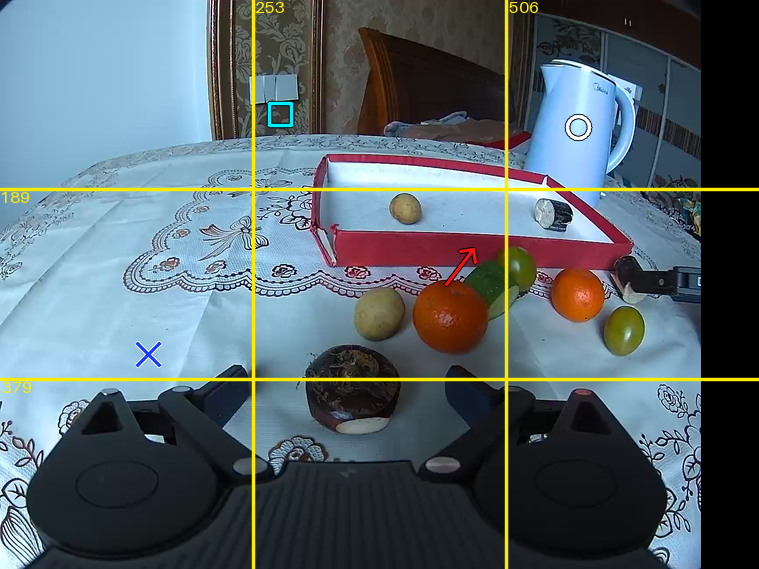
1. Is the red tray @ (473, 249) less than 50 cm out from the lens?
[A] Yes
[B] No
A
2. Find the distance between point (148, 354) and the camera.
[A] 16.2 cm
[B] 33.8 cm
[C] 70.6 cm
A
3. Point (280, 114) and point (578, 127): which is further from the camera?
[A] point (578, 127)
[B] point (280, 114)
B
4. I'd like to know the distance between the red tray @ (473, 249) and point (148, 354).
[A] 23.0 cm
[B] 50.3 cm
A
